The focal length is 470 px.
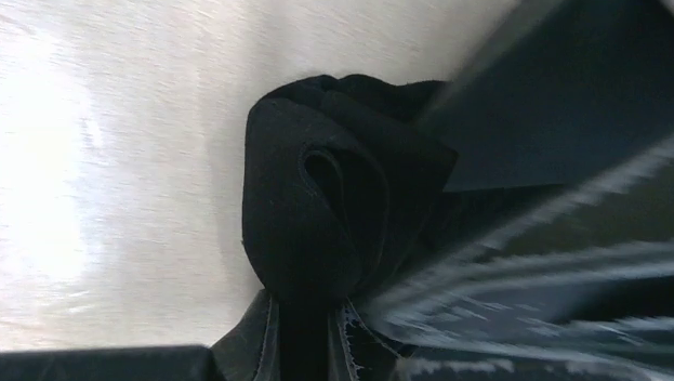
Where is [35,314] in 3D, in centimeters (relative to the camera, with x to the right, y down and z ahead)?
(-9.4, 3.9, 14.1)

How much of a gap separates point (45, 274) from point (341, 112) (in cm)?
10.2

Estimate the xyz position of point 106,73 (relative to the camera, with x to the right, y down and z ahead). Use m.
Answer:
(-0.064, -0.033, 0.127)

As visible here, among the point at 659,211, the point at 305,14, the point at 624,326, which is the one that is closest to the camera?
the point at 659,211

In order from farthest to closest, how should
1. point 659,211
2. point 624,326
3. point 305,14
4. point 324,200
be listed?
point 305,14
point 324,200
point 624,326
point 659,211

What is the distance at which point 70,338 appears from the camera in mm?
146

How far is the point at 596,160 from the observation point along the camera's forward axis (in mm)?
114

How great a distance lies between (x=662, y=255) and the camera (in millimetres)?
64

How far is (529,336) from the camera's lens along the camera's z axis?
0.311ft

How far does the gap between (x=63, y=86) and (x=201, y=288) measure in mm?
74

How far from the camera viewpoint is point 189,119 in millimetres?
136

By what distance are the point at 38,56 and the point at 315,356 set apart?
0.363 feet

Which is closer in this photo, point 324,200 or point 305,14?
point 324,200

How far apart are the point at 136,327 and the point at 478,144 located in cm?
12.0

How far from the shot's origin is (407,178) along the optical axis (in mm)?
124

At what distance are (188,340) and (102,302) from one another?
3.1 centimetres

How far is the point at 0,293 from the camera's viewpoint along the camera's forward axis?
136 millimetres

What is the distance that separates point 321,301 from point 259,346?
3.5cm

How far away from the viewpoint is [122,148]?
0.13 m

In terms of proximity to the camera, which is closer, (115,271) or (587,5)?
(587,5)

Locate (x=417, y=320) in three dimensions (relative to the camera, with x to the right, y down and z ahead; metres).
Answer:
(0.017, 0.028, 0.103)

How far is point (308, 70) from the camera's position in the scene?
141 mm

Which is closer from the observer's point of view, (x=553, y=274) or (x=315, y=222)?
(x=553, y=274)
